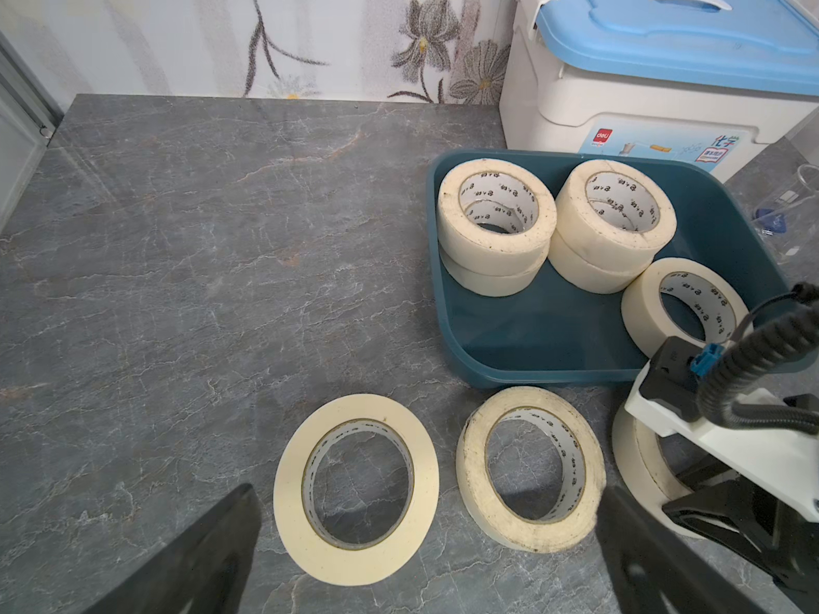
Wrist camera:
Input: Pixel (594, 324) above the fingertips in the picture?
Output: Yes.
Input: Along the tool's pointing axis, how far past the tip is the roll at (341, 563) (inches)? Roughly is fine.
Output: 3 in.
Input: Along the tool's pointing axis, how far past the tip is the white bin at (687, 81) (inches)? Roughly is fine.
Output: 12 in.
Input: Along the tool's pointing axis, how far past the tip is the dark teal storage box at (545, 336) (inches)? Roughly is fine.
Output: 10 in.
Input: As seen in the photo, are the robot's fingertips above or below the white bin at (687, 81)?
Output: In the photo, the robot's fingertips are below the white bin at (687, 81).
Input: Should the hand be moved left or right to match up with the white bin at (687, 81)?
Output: I'm going with right.
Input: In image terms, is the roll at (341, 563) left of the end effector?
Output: yes
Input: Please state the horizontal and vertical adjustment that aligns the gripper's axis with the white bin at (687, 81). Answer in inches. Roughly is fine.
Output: The sideways and vertical offset from the gripper's axis to the white bin at (687, 81) is 10 in to the right and 5 in up.
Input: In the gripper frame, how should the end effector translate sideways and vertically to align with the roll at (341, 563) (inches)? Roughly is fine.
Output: To line the gripper up with the roll at (341, 563) in its own frame, it should move 2 in to the left and 6 in down.
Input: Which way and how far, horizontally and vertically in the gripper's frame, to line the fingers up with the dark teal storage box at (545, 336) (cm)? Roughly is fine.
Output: Move 13 cm to the right and 10 cm down.
